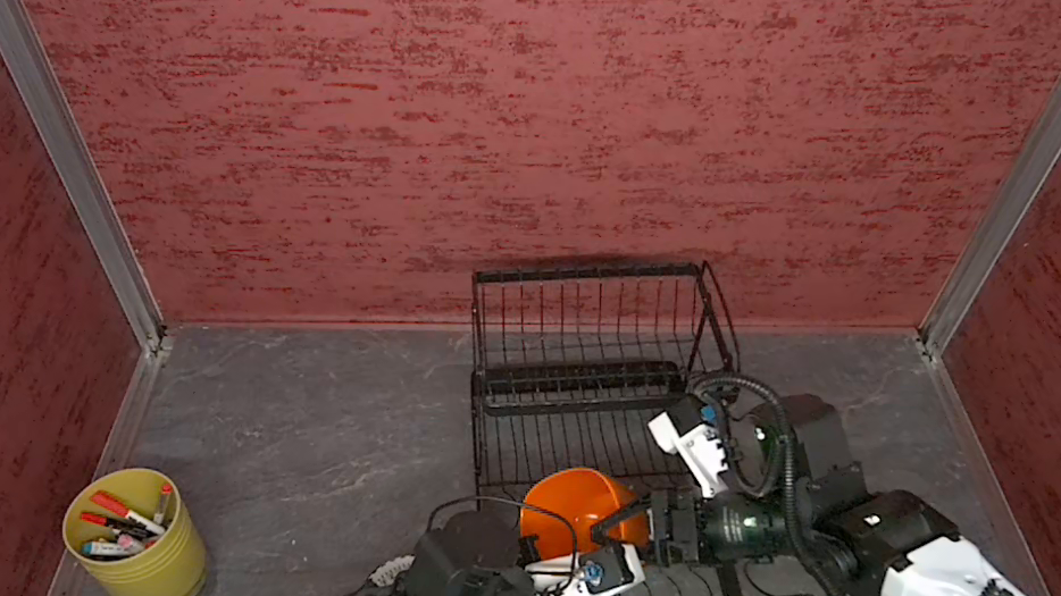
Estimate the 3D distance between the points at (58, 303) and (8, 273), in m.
0.114
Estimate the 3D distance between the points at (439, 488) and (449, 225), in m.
0.359
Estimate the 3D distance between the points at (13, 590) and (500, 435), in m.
0.599
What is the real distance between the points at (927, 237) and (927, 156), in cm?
14.5
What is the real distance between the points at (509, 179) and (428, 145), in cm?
11.3
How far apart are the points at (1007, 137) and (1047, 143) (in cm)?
4.6
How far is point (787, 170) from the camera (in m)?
1.059
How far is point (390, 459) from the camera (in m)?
1.082
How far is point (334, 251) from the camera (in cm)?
116.2
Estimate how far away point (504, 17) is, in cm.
90.2
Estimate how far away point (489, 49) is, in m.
0.926
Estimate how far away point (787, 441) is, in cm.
61.2
